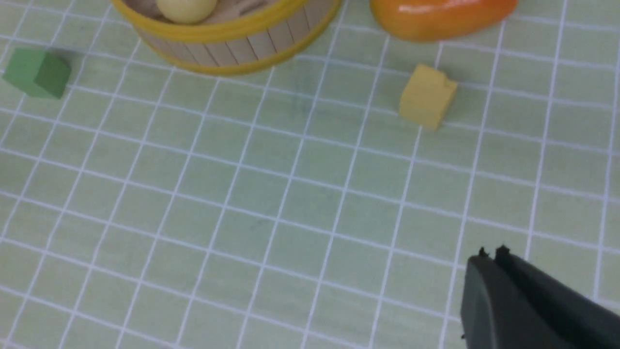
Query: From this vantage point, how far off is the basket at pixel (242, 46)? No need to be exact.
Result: 15 in
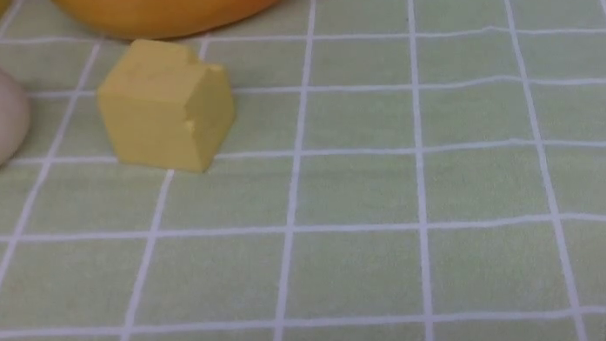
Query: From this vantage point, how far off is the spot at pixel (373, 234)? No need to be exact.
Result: 11 in
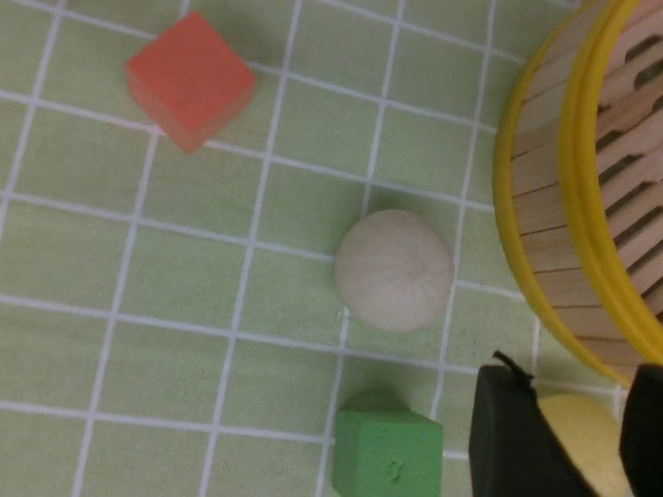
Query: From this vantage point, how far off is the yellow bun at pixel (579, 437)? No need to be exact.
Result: 11 in
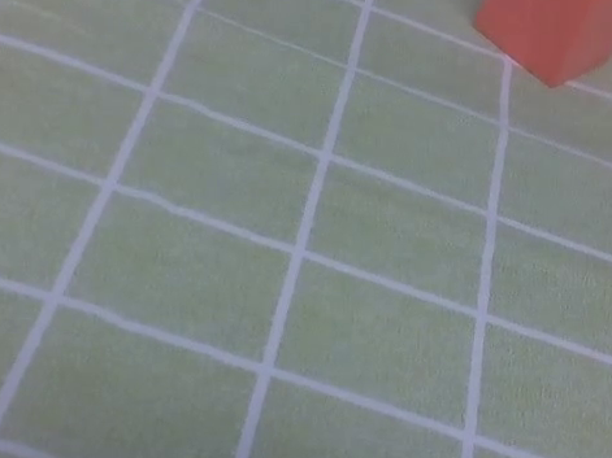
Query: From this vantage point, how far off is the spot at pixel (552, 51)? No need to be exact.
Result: 15 in
